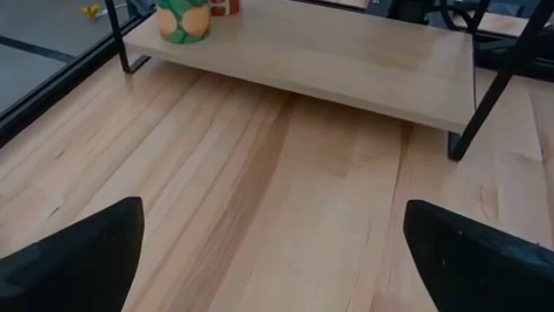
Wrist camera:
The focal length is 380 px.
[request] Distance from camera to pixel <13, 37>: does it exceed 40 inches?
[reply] Yes.
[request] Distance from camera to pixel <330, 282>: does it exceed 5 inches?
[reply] Yes.
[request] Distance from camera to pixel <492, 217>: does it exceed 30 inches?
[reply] No.
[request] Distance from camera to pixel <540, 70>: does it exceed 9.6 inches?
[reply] Yes.
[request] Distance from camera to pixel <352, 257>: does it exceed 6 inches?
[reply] Yes.
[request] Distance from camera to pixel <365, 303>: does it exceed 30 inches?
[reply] No.
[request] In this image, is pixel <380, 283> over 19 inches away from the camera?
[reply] No.
